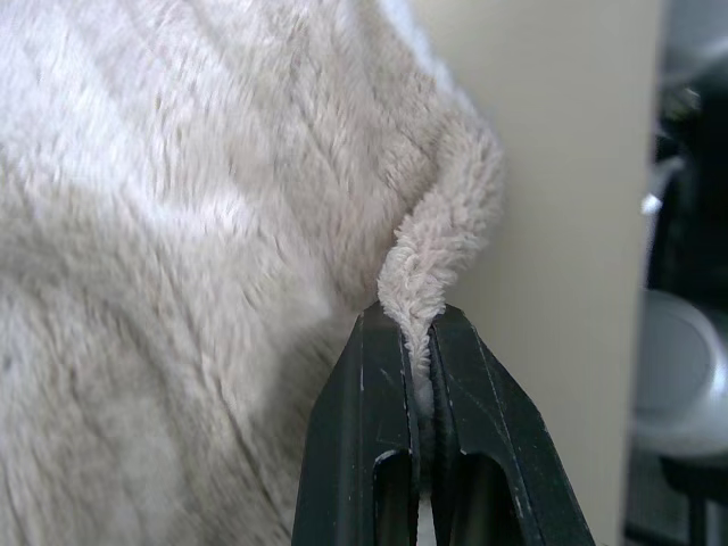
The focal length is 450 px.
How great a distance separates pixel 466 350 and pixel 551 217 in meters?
0.051

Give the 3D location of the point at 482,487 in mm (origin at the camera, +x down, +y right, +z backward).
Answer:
(29, 16, -61)

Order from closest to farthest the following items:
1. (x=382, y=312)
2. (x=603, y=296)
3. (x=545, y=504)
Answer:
(x=545, y=504) < (x=382, y=312) < (x=603, y=296)

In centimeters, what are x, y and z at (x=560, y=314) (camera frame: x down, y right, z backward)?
(0.9, 4.5, -10.4)

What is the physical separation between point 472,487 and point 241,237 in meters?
0.058

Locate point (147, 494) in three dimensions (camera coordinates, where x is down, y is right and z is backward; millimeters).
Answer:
(36, -35, -71)

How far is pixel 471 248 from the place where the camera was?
0.085 metres

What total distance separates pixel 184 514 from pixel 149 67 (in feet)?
0.273

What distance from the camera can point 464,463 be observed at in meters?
0.060

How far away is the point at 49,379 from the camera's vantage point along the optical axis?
0.231ft

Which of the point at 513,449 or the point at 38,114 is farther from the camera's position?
the point at 38,114

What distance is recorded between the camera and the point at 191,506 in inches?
2.89

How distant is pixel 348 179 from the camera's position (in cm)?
9.5

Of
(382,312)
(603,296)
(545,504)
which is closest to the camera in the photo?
(545,504)

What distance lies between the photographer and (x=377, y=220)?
9.4 cm

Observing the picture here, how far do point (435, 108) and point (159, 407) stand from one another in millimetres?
82

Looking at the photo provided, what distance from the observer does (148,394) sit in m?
0.074

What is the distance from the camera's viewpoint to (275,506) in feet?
0.246

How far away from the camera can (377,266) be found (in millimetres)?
92

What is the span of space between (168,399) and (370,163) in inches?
2.39

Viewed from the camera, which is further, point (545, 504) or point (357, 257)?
point (357, 257)

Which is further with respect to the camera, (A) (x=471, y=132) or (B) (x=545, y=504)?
(A) (x=471, y=132)

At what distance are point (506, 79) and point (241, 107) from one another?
6.5 centimetres
